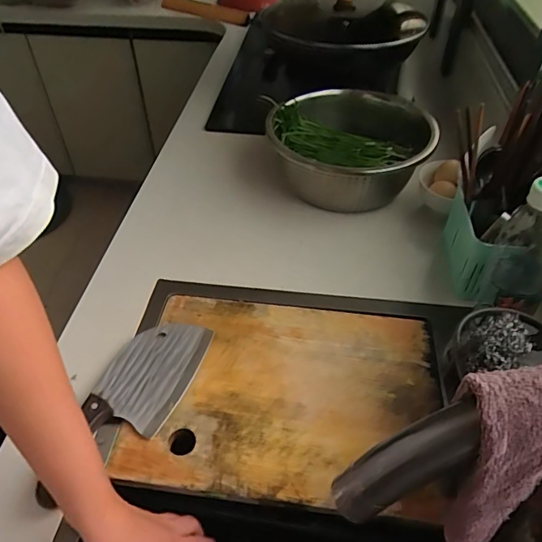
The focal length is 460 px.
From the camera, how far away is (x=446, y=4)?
1156 millimetres

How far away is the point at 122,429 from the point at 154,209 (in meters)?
0.80

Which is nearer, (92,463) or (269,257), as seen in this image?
(92,463)

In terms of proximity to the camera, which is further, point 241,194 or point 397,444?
point 241,194

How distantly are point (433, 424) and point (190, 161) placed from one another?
3.236 ft

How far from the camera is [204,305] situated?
0.63 metres

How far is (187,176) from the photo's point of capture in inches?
43.76

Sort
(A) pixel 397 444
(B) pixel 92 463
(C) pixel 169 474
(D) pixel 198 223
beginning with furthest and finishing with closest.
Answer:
1. (D) pixel 198 223
2. (C) pixel 169 474
3. (B) pixel 92 463
4. (A) pixel 397 444

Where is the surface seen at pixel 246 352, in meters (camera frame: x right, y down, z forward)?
(-0.031, 0.102, 0.579)

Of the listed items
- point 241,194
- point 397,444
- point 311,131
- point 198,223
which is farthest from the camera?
point 198,223

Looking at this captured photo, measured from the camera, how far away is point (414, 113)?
2.604ft

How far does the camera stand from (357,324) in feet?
1.99

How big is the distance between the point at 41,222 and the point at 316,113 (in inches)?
25.55

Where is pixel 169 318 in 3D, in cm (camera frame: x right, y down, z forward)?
(-13.7, 6.4, 62.0)

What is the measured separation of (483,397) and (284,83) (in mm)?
1069

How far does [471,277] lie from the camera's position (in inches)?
23.84

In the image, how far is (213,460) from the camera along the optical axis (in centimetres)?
48.1

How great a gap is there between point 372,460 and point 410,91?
100.0 cm

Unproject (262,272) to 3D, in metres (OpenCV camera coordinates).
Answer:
(-0.019, 0.003, 1.052)

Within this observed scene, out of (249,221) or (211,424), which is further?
(249,221)

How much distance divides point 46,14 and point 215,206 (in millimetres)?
1225

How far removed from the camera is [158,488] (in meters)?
0.47

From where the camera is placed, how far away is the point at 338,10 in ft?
2.90
